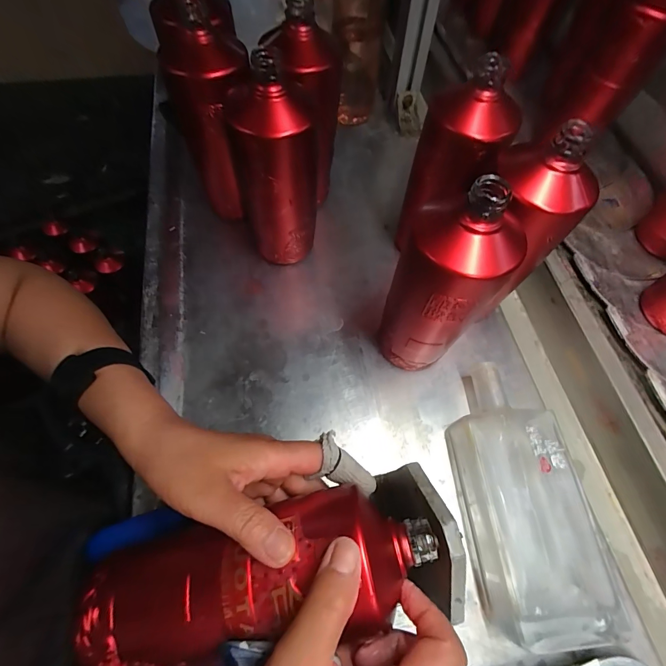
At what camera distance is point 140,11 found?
0.650 meters

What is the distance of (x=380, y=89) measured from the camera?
0.648m

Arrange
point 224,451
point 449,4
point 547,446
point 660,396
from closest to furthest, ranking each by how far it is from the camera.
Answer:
point 224,451 < point 547,446 < point 660,396 < point 449,4

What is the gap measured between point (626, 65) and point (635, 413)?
416 millimetres

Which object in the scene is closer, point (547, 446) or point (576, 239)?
point (547, 446)

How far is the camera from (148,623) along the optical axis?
0.209 m

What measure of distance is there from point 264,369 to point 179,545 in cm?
18.9

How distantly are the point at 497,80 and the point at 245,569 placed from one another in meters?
0.414

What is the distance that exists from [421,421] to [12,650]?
0.336 metres

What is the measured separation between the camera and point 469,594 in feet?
1.025

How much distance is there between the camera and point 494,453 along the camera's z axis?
1.050ft

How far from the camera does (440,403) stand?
0.388m

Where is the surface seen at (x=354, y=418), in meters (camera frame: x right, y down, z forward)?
(0.022, 0.089, 0.375)

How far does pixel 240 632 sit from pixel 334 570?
65 millimetres

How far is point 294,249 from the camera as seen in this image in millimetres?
431

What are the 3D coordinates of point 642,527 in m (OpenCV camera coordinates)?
(0.304, 0.191, 0.353)

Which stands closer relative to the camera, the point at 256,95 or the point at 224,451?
the point at 224,451

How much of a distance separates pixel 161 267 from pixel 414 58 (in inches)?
20.61

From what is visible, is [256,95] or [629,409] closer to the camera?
[256,95]

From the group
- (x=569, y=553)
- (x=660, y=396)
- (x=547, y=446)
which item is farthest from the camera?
(x=660, y=396)

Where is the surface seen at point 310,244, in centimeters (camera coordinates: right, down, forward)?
(-2.8, -10.9, 44.1)

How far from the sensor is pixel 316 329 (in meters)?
0.418

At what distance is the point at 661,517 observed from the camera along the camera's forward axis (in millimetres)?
333
